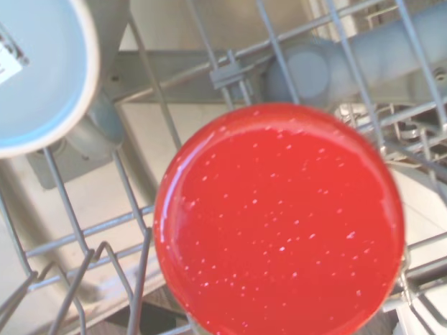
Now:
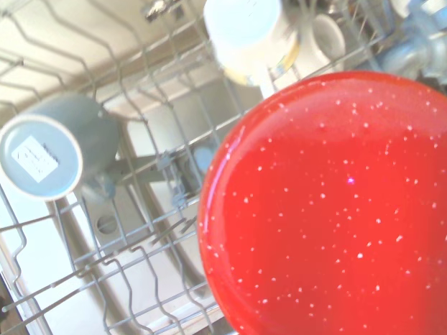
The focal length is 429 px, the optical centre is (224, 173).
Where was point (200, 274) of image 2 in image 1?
hidden
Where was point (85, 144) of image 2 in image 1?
[99, 15]
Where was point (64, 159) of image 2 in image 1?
[43, 52]
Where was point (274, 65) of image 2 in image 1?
out of view
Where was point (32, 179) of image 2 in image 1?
out of view
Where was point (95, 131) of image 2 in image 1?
out of view
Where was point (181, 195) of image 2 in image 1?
hidden
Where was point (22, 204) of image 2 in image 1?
out of view
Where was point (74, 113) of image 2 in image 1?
out of view
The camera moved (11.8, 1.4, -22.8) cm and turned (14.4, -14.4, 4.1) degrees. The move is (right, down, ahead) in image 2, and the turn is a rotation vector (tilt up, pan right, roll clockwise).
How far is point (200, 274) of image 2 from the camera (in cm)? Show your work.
In image 1: hidden, so can't triangulate
Depth by eye ≈ 67.9 cm
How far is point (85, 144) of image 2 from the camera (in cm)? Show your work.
In image 1: (99, 15)
Lens distortion: small
With the camera's turn undone = (99, 15) rotated by (-14.4, 14.4, -4.1) degrees = (208, 138)
Parallax in x = 208 - 85 = 123 px
Pixels from centre = 208 - 224 = -16 px
Depth = (focal length · move right - pixels from centre · move ahead) / parallax = (429 · 11.8 - (-16) · (-22.8)) / 123 = (5062.2 - 364.8) / 123 = 4697.4 / 123 = 38.2 cm
